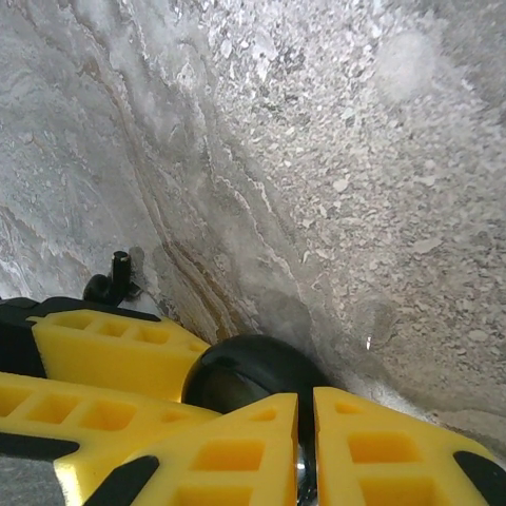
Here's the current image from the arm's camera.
side shift to align with the earbud @ (113, 276): left by 2.9 inches
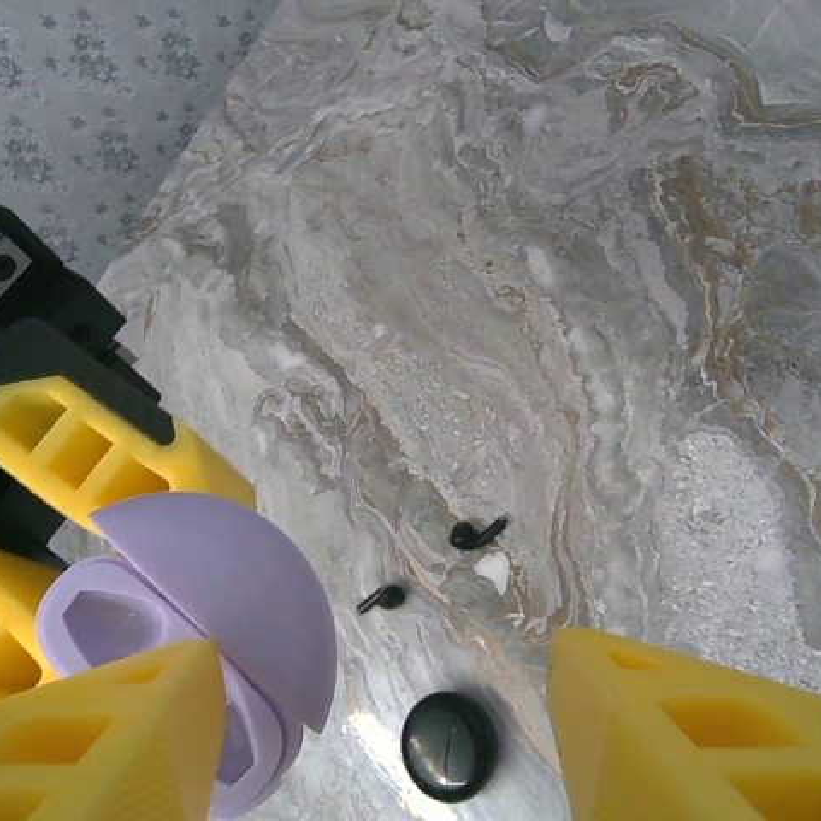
side shift to align with the glossy black round case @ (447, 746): right by 1.2 inches
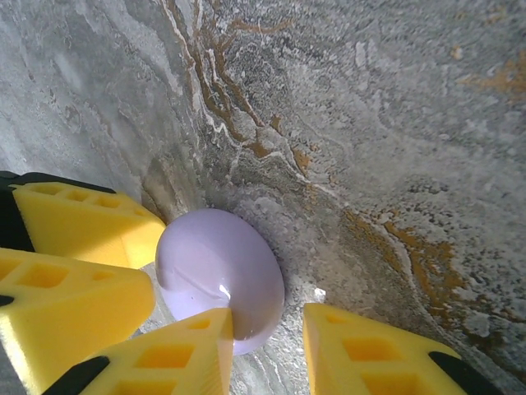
side shift to align with the disc: left by 0.6 inches
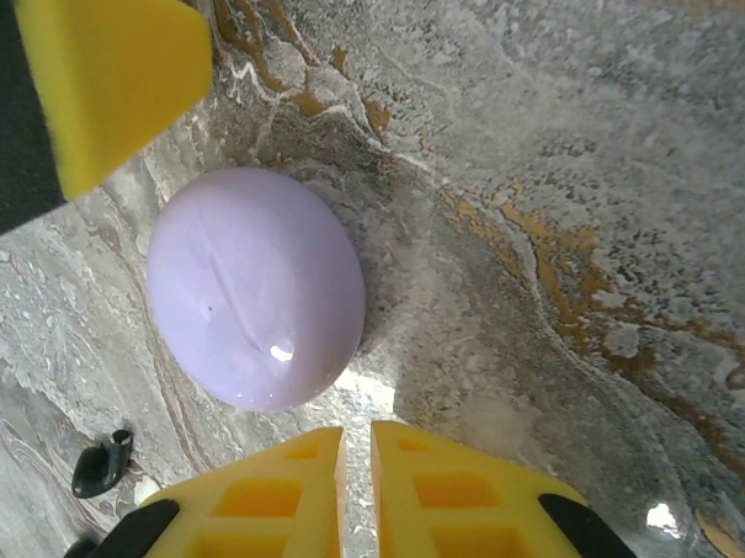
side shift to align with the lilac disc: left by 0.8 inches
